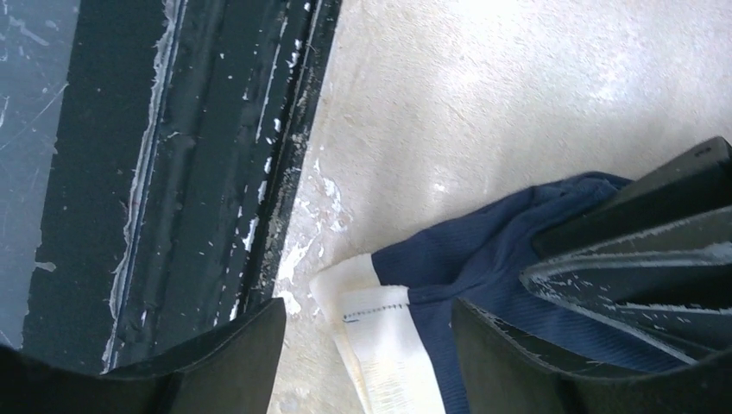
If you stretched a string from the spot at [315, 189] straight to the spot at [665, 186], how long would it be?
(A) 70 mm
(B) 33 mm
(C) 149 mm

C

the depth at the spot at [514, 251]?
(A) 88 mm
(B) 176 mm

B

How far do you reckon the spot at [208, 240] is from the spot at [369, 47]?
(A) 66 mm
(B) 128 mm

B

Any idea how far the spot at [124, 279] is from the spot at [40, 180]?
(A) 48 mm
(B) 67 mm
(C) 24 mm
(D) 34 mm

B

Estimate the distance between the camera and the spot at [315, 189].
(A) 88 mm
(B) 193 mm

B

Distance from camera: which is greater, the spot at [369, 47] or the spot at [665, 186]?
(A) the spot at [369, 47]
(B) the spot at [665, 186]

A

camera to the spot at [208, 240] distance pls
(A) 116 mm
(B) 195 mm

B

